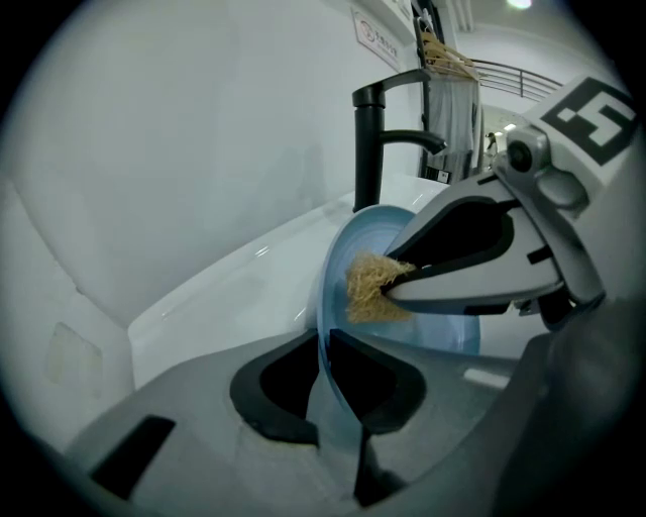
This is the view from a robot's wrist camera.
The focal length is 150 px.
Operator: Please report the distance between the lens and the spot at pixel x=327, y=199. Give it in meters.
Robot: 0.288 m
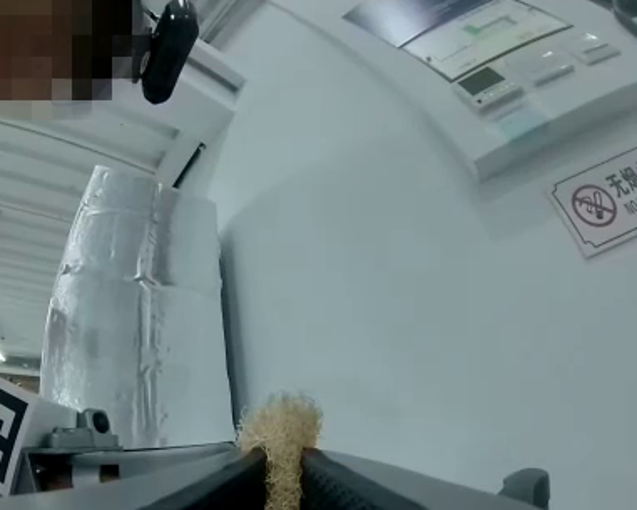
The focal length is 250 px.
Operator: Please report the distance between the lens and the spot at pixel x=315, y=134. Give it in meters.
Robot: 0.686 m
